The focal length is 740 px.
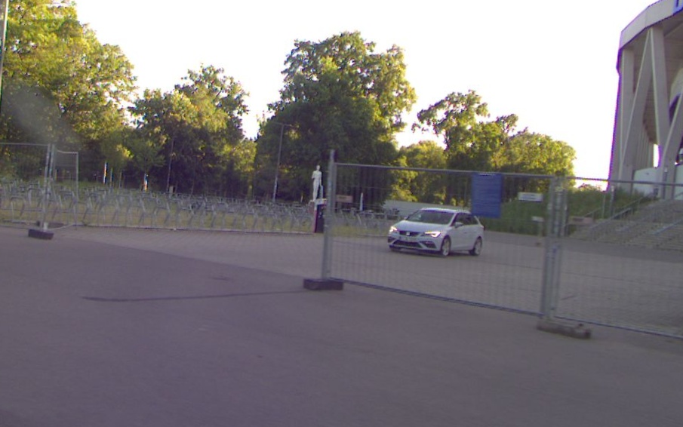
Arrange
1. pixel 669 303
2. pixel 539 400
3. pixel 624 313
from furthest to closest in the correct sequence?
pixel 669 303 > pixel 624 313 > pixel 539 400

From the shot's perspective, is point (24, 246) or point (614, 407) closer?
point (614, 407)

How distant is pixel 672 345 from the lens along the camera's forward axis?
10520mm

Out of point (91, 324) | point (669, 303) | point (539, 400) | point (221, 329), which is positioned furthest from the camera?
point (669, 303)

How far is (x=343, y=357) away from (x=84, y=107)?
72960 millimetres

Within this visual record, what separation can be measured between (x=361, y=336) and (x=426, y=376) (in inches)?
68.0

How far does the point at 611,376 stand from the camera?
8144 mm

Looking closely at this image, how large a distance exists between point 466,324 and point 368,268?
6981 millimetres

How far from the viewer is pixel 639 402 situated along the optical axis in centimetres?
720

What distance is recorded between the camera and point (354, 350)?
794 cm

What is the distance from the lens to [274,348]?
753 centimetres

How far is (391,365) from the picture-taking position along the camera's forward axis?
747 cm

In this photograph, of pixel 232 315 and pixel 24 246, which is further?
pixel 24 246

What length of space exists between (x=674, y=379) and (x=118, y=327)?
19.1ft

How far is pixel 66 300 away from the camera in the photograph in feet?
28.9

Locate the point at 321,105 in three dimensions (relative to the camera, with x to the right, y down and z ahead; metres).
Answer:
(-2.05, -9.77, 71.18)

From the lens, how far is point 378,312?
10.6 m

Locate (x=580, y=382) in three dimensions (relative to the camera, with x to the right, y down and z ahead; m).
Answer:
(2.25, 1.57, 7.70)

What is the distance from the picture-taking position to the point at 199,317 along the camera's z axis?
872 centimetres

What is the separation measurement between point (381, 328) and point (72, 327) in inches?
152

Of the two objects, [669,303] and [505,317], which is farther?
[669,303]

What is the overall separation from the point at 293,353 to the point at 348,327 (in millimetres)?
1916

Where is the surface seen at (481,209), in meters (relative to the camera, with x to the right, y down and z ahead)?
(1.89, -0.06, 10.89)
